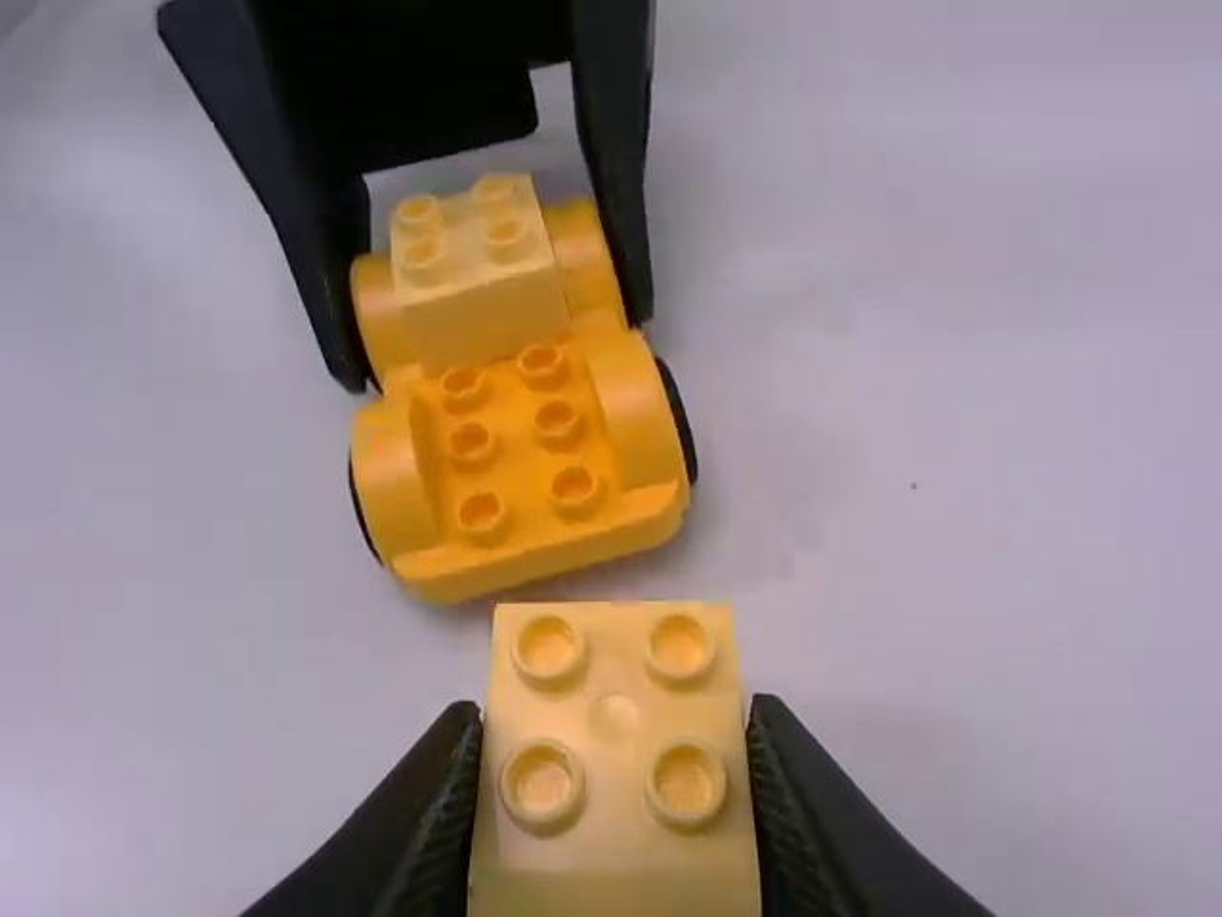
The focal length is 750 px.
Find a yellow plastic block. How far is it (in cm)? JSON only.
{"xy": [613, 812], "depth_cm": 8.7}
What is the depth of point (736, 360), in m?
0.17
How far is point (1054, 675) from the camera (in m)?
0.12
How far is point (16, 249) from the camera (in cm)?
24.6
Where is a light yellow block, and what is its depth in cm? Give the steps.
Pixel: (478, 277)
Endpoints: (396, 296), (551, 249)
Span in pixels = √((551 - 396)² + (296 - 249)²) = 162 px
Actual span ≈ 3.1 cm
Depth = focal length · actual span / span in pixels = 750 · 3.1 / 162 = 14.4 cm
